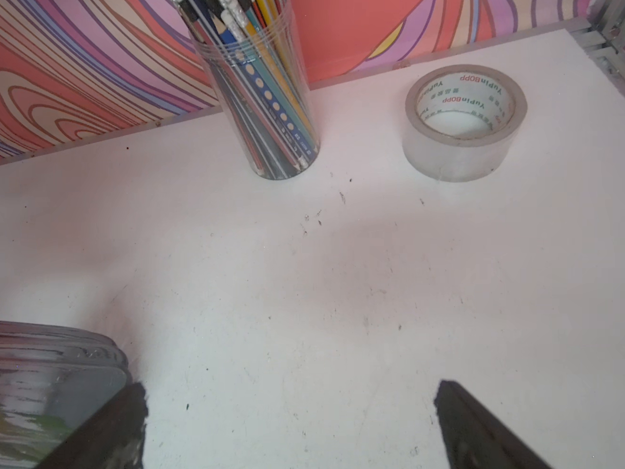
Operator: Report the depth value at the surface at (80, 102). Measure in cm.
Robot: 43.5
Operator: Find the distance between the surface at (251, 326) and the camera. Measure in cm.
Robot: 28.1
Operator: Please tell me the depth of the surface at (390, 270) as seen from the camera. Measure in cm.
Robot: 28.2
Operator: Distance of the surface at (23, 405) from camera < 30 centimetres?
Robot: yes
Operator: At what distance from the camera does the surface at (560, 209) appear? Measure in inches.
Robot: 11.1
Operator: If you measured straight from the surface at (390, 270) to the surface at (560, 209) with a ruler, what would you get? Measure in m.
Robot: 0.150
